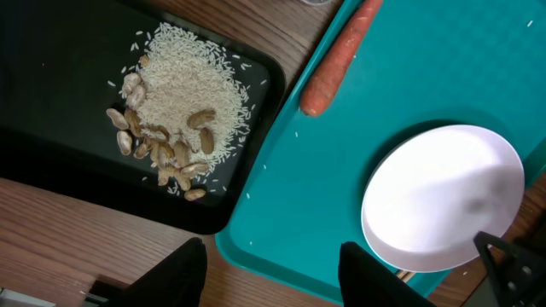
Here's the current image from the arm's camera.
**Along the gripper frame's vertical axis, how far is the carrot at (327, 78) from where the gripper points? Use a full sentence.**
The TCP, moving up or down in the end effector's frame to center on the carrot at (327, 78), needs to go 24 mm up.

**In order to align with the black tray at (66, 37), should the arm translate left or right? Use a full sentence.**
The black tray at (66, 37) is positioned to the gripper's left.

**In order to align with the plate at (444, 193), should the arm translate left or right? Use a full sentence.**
The plate at (444, 193) is positioned to the gripper's right.

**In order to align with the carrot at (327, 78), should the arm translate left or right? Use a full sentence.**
The carrot at (327, 78) is positioned to the gripper's right.

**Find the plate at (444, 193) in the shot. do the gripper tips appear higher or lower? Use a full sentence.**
The gripper tips are lower in the shot.

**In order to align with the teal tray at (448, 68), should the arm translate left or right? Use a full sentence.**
The teal tray at (448, 68) is positioned to the gripper's right.

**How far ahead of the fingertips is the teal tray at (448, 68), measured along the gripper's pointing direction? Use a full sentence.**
Projected onto the approach axis, the distance from the fingertips to the teal tray at (448, 68) comes to 219 mm.

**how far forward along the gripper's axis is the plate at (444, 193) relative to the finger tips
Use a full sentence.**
The approach depth from the fingertips to the plate at (444, 193) is about 207 mm.

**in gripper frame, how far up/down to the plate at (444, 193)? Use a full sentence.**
The up/down offset of the plate at (444, 193) from the tool axis, in the end effector's frame, is 116 mm down.

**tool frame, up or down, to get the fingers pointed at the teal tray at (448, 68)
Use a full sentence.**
In the end effector's frame, pointing straight at the teal tray at (448, 68) requires the gripper to move up.

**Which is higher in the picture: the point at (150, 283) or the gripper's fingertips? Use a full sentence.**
The gripper's fingertips are higher in the picture.

